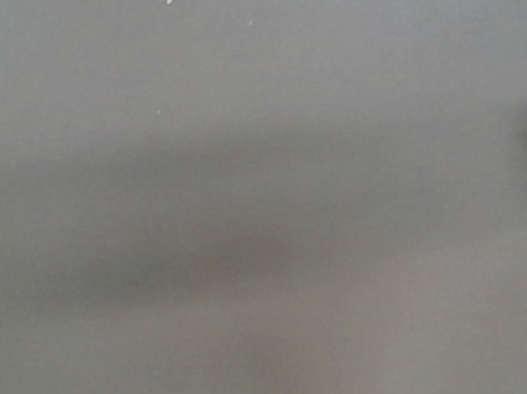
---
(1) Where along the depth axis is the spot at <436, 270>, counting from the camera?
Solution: In this image, the depth of the spot at <436, 270> is roughly 616 mm.
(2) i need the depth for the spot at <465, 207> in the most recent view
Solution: Along the camera's viewing axis, the spot at <465, 207> in the most recent view is 597 mm out.
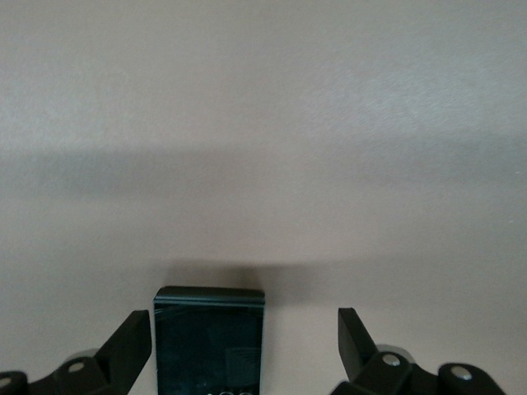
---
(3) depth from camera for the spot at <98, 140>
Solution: The range from the camera to the spot at <98, 140> is 197 mm.
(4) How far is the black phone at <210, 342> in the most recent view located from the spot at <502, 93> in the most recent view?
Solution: The vector from the black phone at <210, 342> in the most recent view to the spot at <502, 93> in the most recent view has a length of 239 mm.
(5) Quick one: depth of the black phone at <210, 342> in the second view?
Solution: Seen from the camera, the black phone at <210, 342> in the second view lies at a depth of 203 mm.
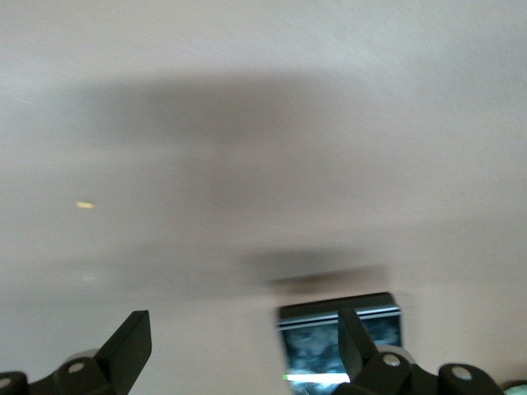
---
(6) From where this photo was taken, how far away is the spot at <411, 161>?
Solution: The spot at <411, 161> appears at a camera distance of 163 mm.
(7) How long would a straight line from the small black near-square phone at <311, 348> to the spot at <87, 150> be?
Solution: In the real scene, the small black near-square phone at <311, 348> and the spot at <87, 150> are separated by 171 mm, point to point.
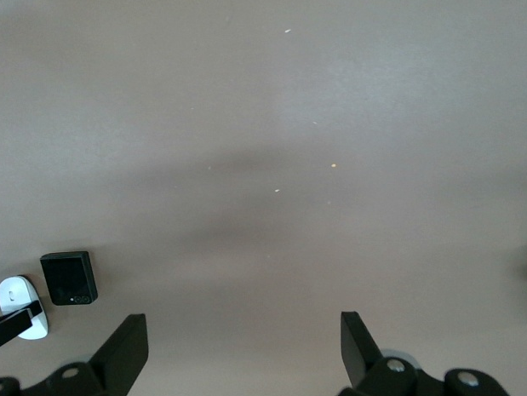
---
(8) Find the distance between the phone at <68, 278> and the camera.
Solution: From the lens, the phone at <68, 278> is about 502 mm away.
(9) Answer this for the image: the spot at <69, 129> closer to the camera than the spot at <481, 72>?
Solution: No
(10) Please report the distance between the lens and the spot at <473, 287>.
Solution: Looking through the camera, the spot at <473, 287> is about 448 mm away.
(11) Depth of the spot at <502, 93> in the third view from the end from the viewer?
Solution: The range from the camera to the spot at <502, 93> in the third view from the end is 193 mm.
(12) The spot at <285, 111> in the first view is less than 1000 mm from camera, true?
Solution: Yes
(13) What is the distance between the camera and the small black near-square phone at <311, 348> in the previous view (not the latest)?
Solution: The camera sees the small black near-square phone at <311, 348> in the previous view (not the latest) at a depth of 192 mm.
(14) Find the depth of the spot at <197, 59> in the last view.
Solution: By my estimate, the spot at <197, 59> in the last view is 427 mm from the camera.
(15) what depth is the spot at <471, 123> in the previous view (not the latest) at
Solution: From the lens, the spot at <471, 123> in the previous view (not the latest) is about 155 mm away.
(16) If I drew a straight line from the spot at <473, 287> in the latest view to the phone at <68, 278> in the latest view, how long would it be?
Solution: The distance of the spot at <473, 287> in the latest view from the phone at <68, 278> in the latest view is about 590 mm.
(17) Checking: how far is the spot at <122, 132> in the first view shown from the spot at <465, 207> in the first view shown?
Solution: From the spot at <122, 132> in the first view shown to the spot at <465, 207> in the first view shown it is 322 mm.
